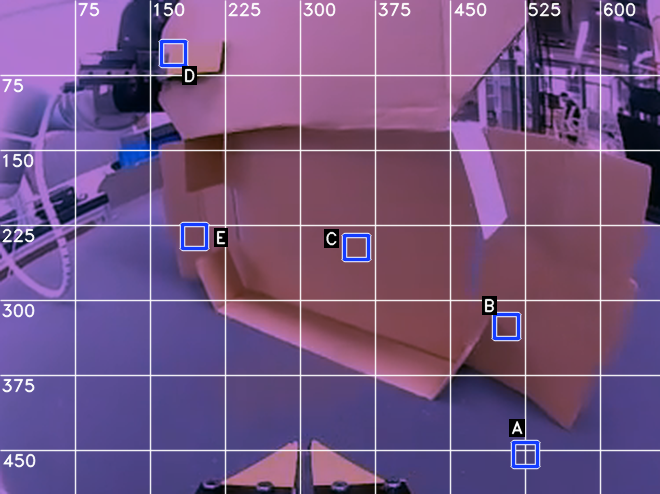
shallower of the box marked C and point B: point B
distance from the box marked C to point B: 101 millimeters
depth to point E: 321 millimeters
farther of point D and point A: point D
